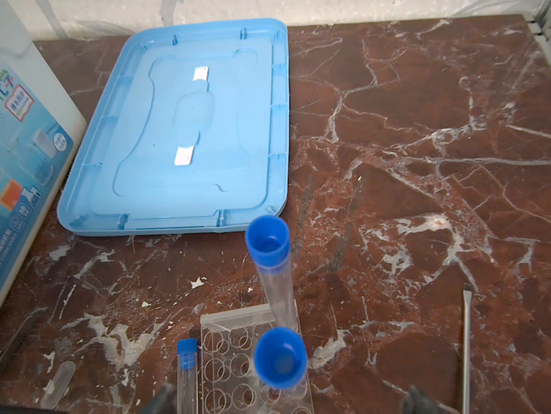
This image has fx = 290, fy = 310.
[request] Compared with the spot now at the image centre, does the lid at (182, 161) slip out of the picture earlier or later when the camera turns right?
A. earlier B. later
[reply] A
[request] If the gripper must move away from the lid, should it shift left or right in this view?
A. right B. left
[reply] A
